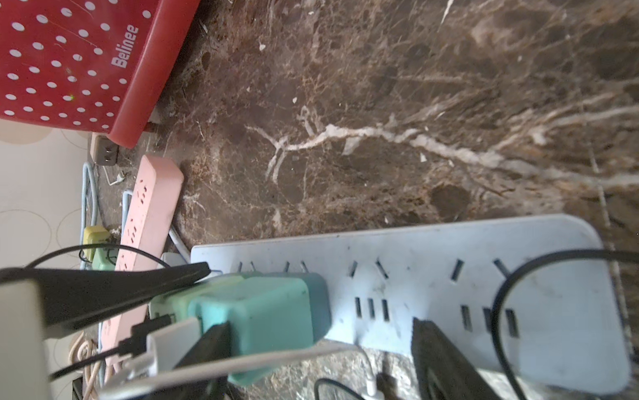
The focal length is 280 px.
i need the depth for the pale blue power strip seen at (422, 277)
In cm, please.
10.3 cm.

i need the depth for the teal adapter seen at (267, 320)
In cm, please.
10.6 cm.

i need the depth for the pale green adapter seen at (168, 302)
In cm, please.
13.2 cm.

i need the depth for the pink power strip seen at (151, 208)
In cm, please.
26.5 cm.

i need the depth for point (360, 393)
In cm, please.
15.5 cm.

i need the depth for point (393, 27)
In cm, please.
13.6 cm.

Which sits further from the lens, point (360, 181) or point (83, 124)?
Point (83, 124).

